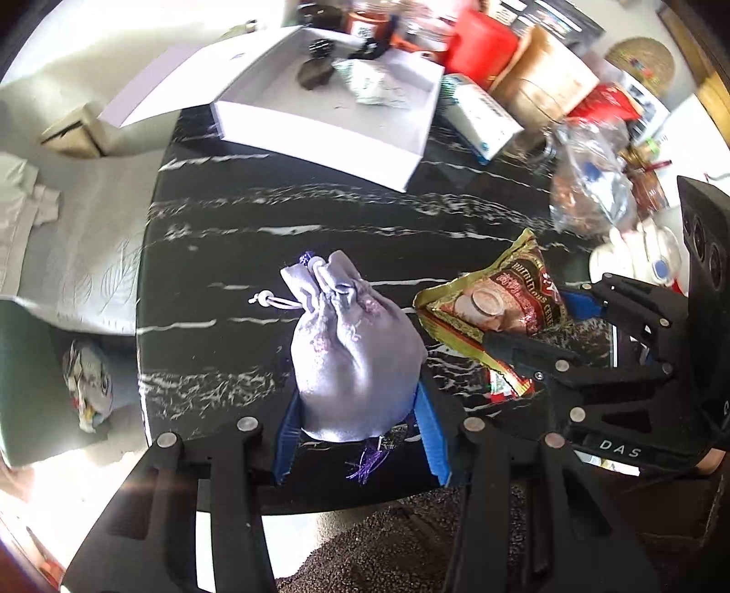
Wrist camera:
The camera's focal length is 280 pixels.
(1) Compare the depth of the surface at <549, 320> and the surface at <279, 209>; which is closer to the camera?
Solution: the surface at <549, 320>
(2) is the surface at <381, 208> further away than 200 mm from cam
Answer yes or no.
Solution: yes
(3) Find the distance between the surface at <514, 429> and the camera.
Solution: 259 mm
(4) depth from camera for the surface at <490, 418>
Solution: 254 mm
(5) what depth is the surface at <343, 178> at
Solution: 282 mm
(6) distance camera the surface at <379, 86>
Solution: 272 mm
